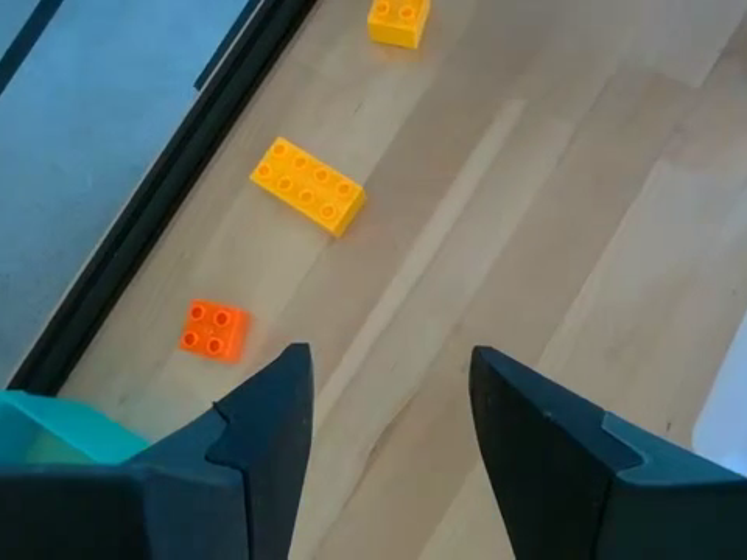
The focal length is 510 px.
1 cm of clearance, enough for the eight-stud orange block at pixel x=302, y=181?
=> No.
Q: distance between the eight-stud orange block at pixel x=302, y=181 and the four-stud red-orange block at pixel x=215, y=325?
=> Approximately 10.1 cm.
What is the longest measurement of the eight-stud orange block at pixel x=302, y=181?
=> Approximately 6.8 cm.
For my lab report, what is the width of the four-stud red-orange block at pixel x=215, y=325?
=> Approximately 3.6 cm.
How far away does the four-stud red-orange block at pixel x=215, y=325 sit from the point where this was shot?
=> Approximately 29.9 cm.
